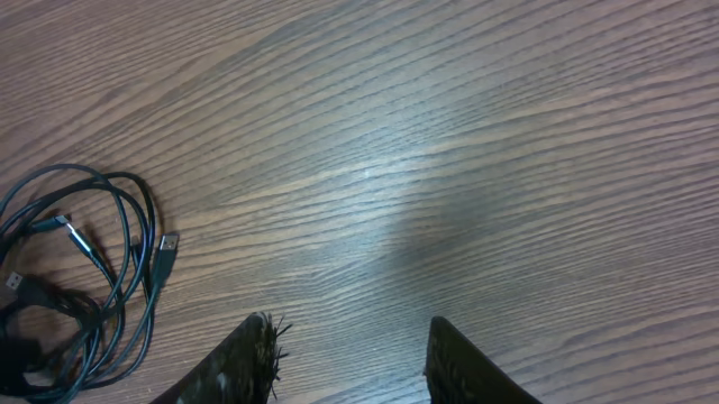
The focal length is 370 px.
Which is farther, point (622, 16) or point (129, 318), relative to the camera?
point (129, 318)

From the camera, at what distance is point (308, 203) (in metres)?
0.28

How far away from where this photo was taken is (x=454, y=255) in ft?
0.88

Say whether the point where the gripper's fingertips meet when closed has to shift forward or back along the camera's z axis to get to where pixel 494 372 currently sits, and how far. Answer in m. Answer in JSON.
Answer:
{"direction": "back", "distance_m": 0.029}

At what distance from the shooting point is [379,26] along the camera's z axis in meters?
0.27

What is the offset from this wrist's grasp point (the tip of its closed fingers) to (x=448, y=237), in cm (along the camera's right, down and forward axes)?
(6.9, -0.8, 17.4)

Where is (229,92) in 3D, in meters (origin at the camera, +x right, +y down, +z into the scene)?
(-0.101, -0.086, 0.290)

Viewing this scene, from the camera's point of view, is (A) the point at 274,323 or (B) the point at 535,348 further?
(A) the point at 274,323

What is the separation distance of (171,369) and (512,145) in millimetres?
327

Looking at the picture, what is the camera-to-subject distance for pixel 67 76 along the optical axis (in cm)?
31.0

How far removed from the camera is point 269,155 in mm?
287

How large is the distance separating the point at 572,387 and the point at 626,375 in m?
0.04

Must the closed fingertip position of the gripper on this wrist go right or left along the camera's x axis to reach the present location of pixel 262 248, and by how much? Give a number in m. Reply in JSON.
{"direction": "left", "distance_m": 0.074}

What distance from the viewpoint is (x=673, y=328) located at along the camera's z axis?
0.25 metres

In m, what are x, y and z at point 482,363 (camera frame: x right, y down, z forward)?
(0.024, 0.031, 0.068)

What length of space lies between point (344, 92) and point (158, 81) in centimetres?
15.6

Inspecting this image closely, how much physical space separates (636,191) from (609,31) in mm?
112

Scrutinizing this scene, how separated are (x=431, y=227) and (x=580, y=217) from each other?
10.4 cm

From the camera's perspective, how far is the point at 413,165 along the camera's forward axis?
0.890ft

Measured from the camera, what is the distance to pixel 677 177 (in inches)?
9.70

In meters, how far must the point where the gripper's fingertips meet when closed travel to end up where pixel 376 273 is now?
0.18

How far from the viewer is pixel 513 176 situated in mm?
262

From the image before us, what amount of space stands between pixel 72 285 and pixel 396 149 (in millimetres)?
302

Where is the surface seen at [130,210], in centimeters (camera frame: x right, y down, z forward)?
(-19.0, 0.8, 30.5)

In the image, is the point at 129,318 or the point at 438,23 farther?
the point at 129,318
